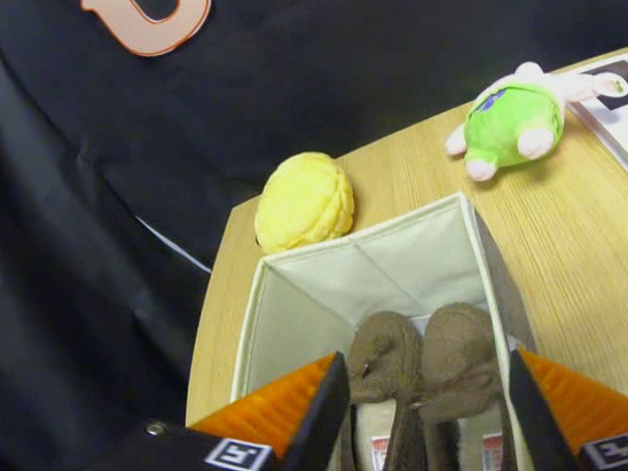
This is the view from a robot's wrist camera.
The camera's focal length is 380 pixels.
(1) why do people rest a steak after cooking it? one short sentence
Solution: resting helps the meat hold on to its juices when you cut it.
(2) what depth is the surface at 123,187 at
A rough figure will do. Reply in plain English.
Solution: Roughly 98 centimetres from the viewpoint.
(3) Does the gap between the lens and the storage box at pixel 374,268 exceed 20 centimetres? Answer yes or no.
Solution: yes
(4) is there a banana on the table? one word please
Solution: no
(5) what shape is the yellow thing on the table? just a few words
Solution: rounded, like a ball
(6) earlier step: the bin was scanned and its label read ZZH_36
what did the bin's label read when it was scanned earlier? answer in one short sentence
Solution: the bin's label read ZZH_36.
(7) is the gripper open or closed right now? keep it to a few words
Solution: it's open
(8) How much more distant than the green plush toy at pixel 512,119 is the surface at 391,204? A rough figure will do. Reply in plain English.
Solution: Just about 19 centimetres.
